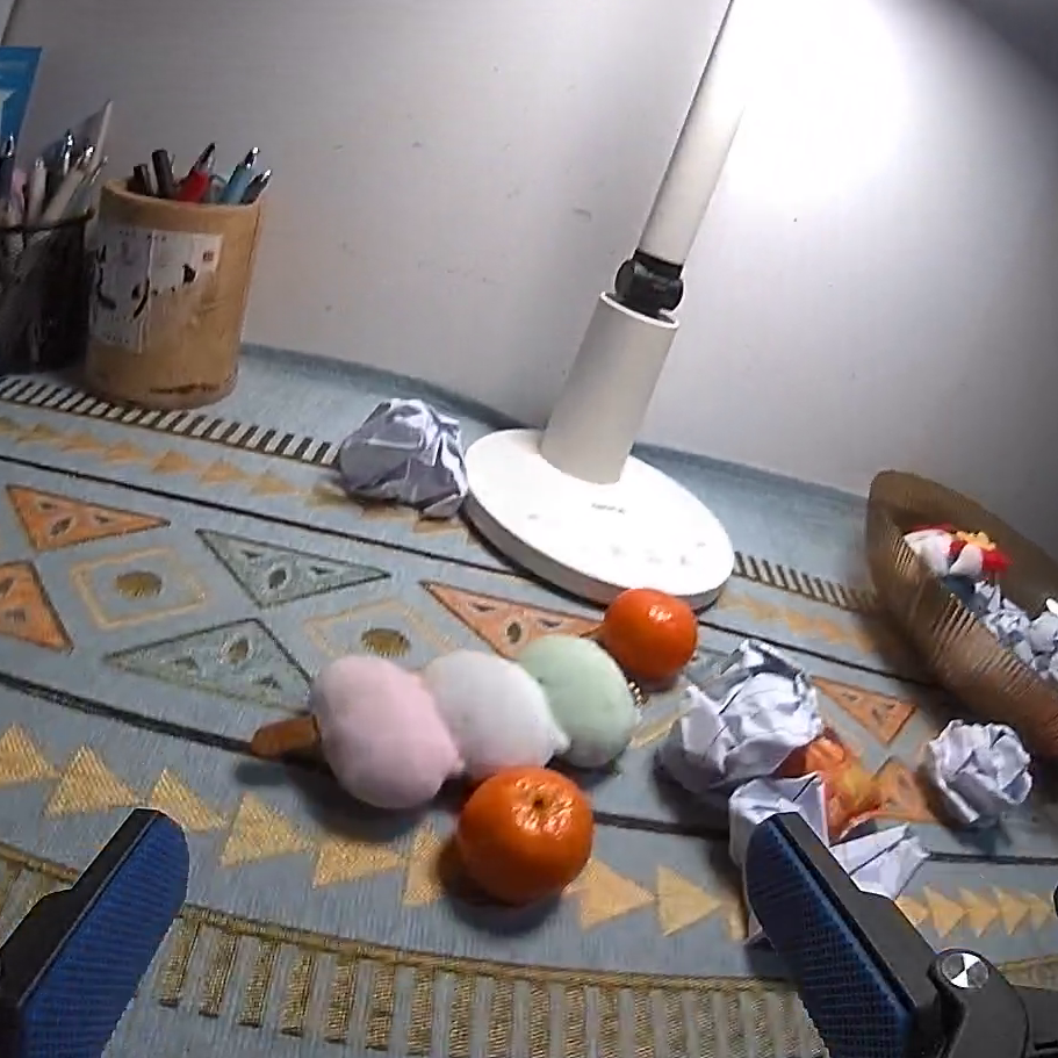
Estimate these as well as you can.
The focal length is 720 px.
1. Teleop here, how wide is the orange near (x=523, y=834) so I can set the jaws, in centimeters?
3.8 cm
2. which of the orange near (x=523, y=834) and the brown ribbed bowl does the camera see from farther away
the brown ribbed bowl
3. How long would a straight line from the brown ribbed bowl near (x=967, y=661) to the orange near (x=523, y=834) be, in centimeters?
27.1 cm
